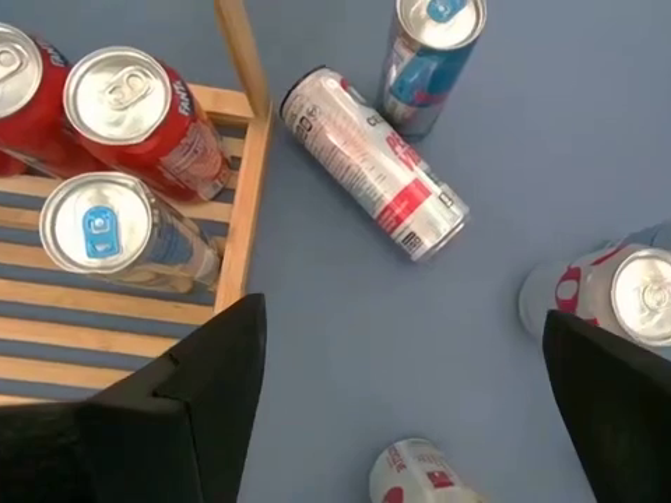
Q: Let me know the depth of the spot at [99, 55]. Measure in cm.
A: about 25 centimeters
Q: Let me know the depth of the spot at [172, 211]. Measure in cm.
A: about 26 centimeters
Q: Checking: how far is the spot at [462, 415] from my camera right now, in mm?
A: about 338 millimeters
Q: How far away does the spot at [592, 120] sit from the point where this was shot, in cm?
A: about 38 centimeters
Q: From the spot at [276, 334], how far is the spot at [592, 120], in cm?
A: about 32 centimeters
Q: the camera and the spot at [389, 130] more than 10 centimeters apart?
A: yes
